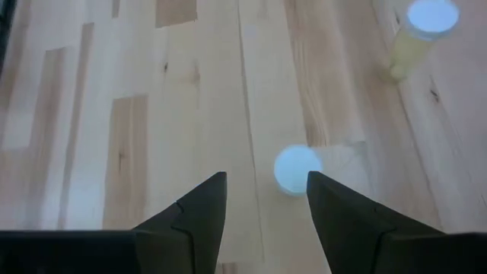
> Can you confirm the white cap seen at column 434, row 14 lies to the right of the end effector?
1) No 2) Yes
2
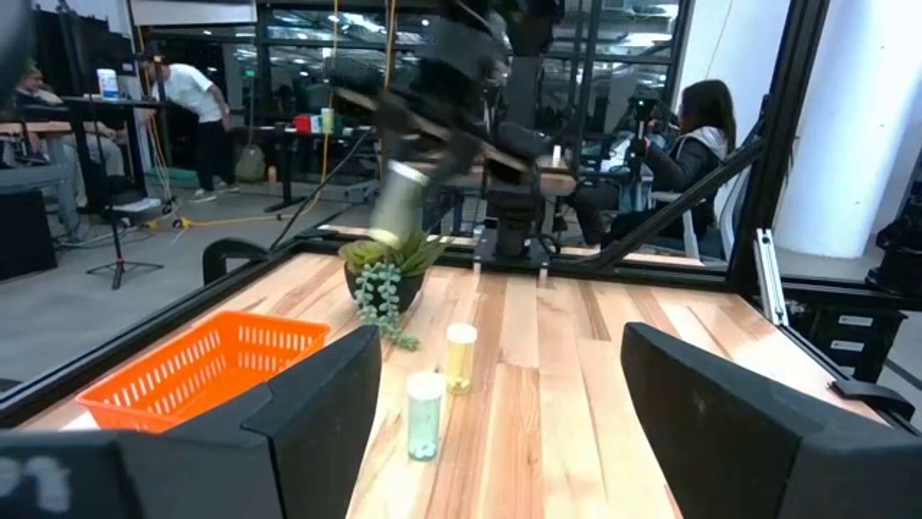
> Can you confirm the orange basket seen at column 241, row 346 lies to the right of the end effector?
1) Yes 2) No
2
